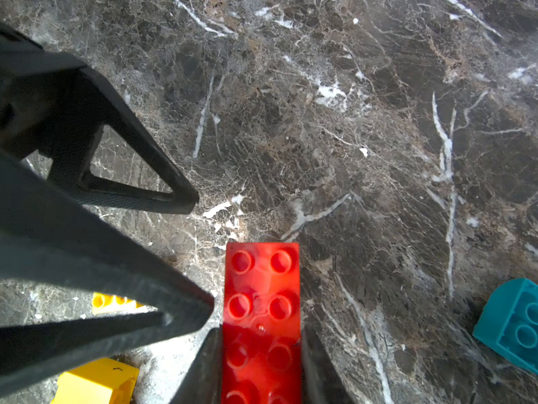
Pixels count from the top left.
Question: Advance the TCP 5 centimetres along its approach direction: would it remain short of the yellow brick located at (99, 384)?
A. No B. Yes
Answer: A. No

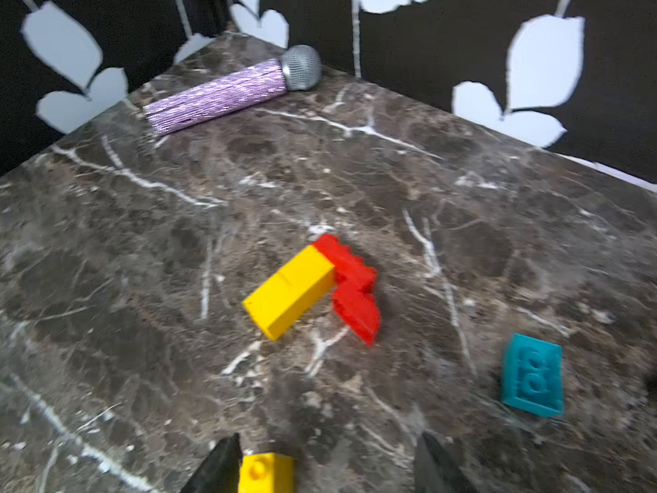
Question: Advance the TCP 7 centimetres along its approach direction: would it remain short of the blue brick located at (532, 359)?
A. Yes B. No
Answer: A. Yes

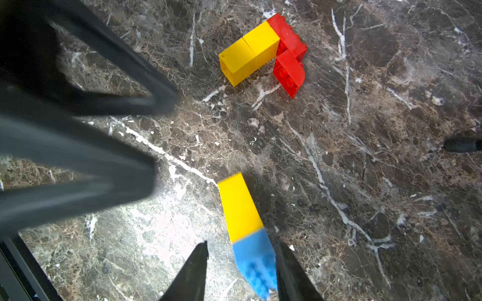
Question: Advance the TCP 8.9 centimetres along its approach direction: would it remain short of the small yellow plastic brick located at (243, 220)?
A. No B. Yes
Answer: A. No

